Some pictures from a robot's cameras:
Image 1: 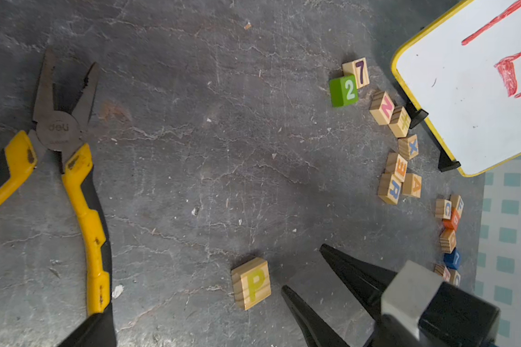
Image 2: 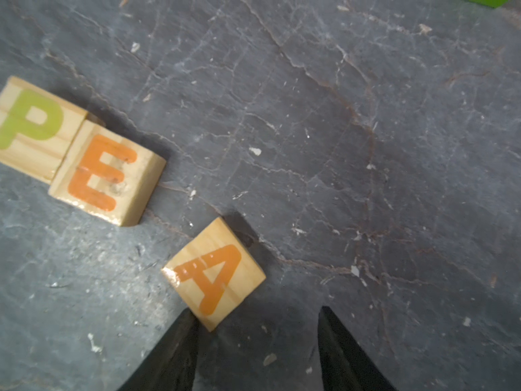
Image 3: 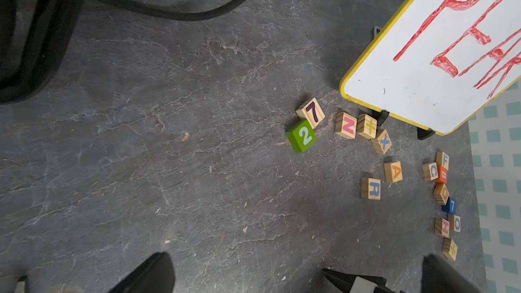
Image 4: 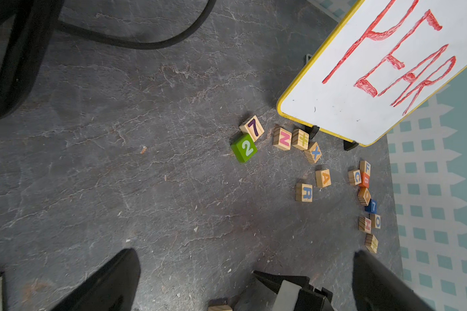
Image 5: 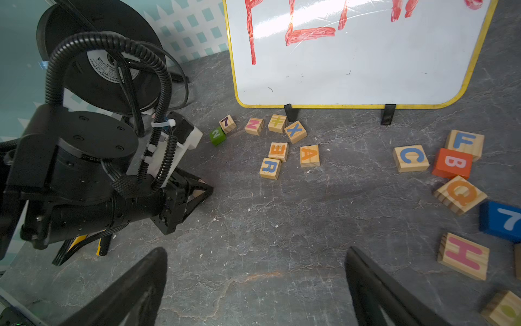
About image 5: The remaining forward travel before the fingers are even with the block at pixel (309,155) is 20.1 cm.
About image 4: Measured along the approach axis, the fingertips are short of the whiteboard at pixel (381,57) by 30.1 cm.
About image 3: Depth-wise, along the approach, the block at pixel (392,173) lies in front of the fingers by 28.8 cm.
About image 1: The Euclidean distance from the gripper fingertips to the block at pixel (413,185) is 43.0 cm.
